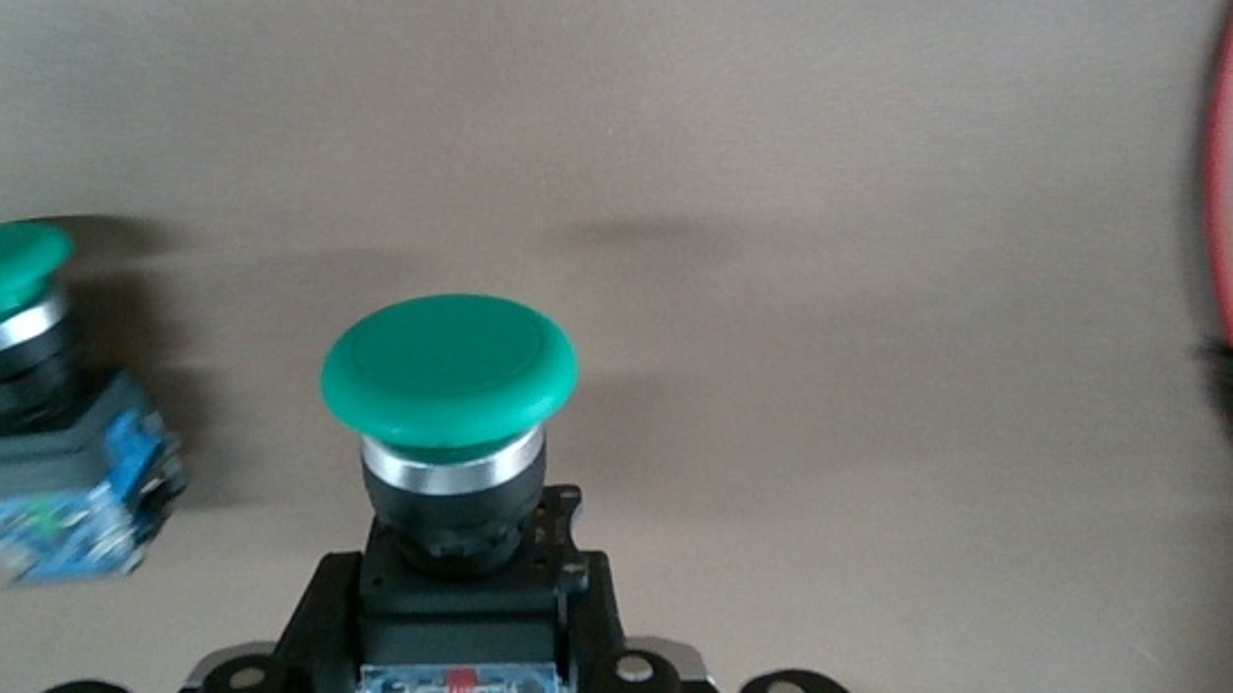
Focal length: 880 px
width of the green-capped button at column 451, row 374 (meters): 0.036
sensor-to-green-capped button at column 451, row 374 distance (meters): 0.127
